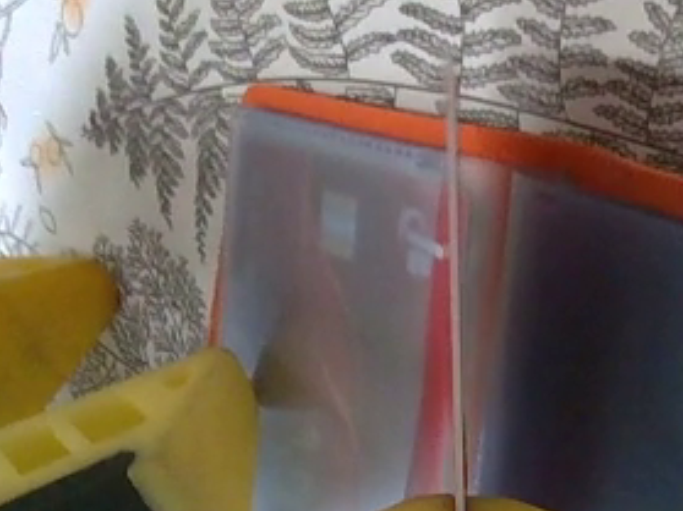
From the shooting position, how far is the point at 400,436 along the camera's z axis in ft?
0.510

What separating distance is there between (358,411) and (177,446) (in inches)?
1.18

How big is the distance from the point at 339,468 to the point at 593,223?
6.9cm

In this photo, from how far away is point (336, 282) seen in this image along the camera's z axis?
0.163 metres

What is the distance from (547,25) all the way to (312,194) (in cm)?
5.2

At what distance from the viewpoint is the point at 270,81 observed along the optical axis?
18.0cm

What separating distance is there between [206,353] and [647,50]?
0.308ft

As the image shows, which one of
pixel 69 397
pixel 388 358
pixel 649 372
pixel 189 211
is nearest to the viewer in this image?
pixel 649 372

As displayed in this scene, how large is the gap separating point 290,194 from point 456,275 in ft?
0.155

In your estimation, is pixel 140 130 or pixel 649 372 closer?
pixel 649 372

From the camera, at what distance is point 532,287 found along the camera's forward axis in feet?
0.440

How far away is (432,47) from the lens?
0.150 m

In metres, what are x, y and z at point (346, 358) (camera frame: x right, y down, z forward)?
(0.001, 0.017, 0.163)

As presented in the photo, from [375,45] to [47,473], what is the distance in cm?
8.3

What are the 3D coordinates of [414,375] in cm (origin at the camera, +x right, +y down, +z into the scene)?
(1.2, 1.9, 15.1)

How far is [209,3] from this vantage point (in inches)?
7.53

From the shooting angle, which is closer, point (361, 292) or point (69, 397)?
point (361, 292)

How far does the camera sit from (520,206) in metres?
0.134

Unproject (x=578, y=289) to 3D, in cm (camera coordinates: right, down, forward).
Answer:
(3.2, 0.5, 12.8)

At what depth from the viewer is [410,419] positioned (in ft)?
0.503

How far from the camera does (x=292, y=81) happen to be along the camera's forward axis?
0.176 metres

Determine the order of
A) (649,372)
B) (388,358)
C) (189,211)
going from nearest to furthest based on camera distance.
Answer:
(649,372)
(388,358)
(189,211)

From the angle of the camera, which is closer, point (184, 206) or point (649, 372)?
point (649, 372)
